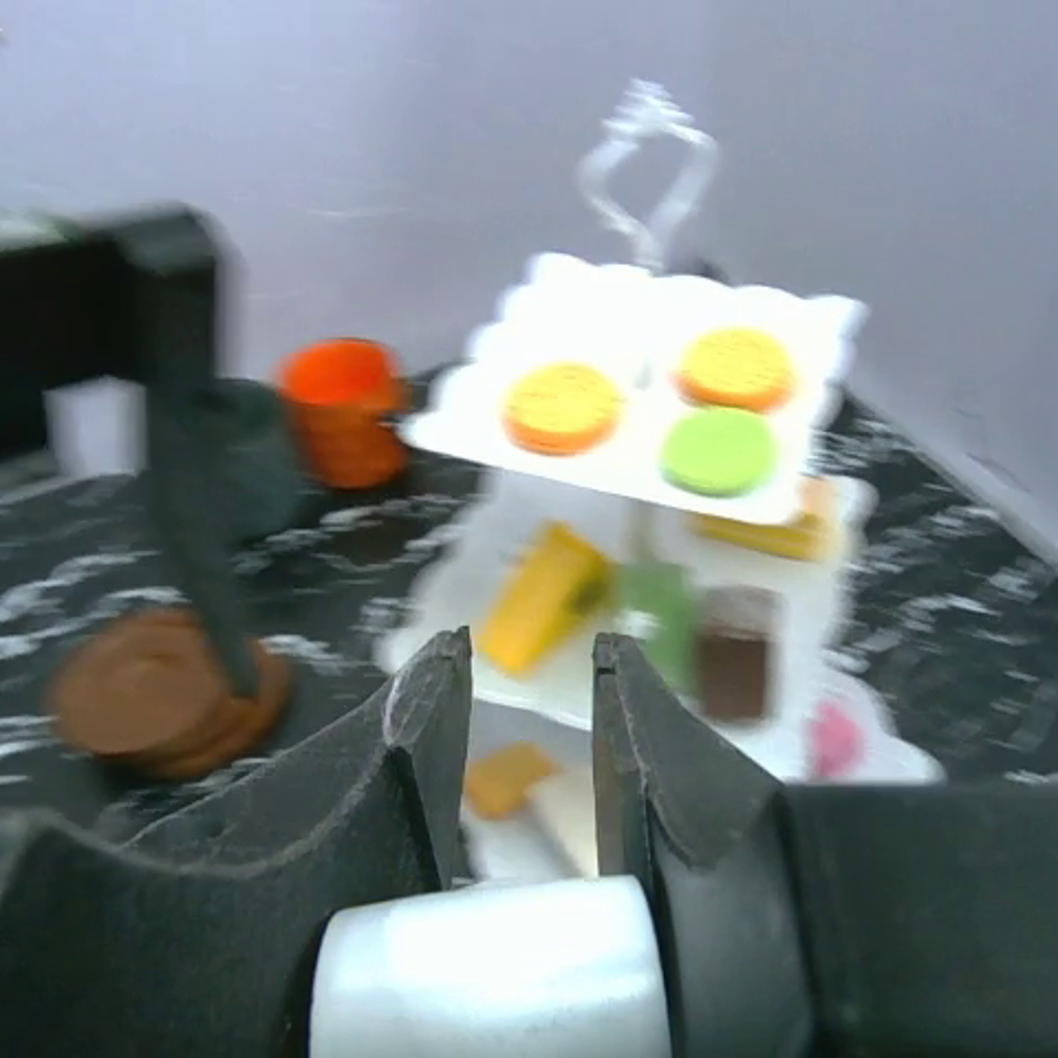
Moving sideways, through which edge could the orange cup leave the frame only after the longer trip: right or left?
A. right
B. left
A.
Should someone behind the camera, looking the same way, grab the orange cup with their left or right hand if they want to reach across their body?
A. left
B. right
B.
